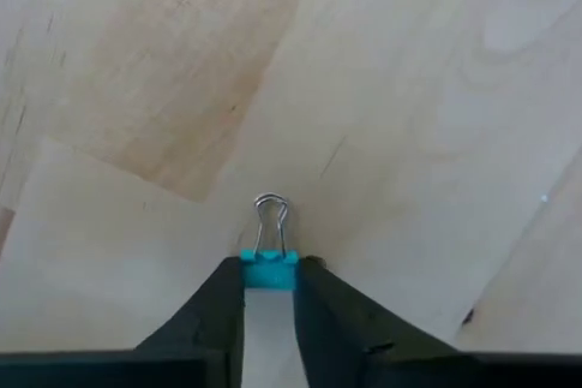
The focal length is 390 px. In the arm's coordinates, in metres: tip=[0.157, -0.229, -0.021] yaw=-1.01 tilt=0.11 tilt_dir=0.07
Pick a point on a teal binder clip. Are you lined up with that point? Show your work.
Teal binder clip: pixel (270, 264)
Where the gripper would land: (277, 277)
Offset right in the image ≈ -0.003 m
Offset up in the image ≈ 0.008 m
Image right, in the arm's axes = (cos(yaw), sin(yaw)) = (cos(-1.01), sin(-1.01)) = (0.532, -0.847)
Image up, in the arm's axes = (-sin(yaw), cos(yaw)) = (0.847, 0.532)
Move = offset right * image right + offset up * image up = -0.003 * (0.532, -0.847) + 0.008 * (0.847, 0.532) = (0.005, 0.007) m
Goal = tip + move = (0.157, -0.229) + (0.005, 0.007) = (0.162, -0.222) m
Length of the move = sqrt(0.005^2 + 0.007^2) = 0.009 m
Lined up (within 0.02 m)? 0.009 < 0.02, so yes
